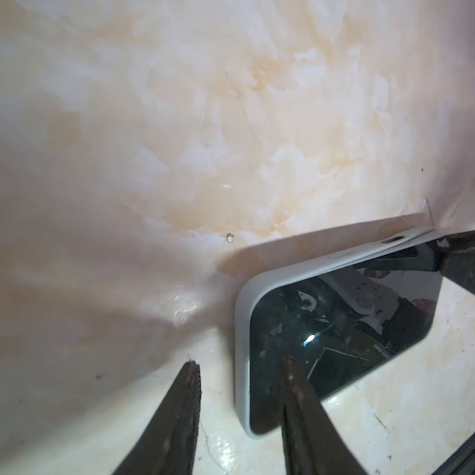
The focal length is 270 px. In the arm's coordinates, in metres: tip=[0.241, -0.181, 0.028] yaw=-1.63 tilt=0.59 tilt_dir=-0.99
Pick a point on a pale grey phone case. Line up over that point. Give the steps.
Pale grey phone case: at (241, 313)
Going straight down, the gripper lands at: (211, 348)
Error right in the image ~ 0.009 m
Error up in the image ~ 0.018 m
Image right, in the arm's axes = (cos(yaw), sin(yaw)) = (cos(-1.63), sin(-1.63)) = (-0.059, -0.998)
Image up, in the arm's axes = (-sin(yaw), cos(yaw)) = (0.998, -0.059)
Move = error right * image right + error up * image up = 0.009 * (-0.059, -0.998) + 0.018 * (0.998, -0.059) = (0.017, -0.010) m
New position = tip + move = (0.241, -0.181) + (0.017, -0.010) = (0.258, -0.191) m
Length of the move = sqrt(0.017**2 + (-0.010)**2) = 0.01972 m
Lined up before moving (within 0.02 m)? 0.01972 < 0.02, so yes
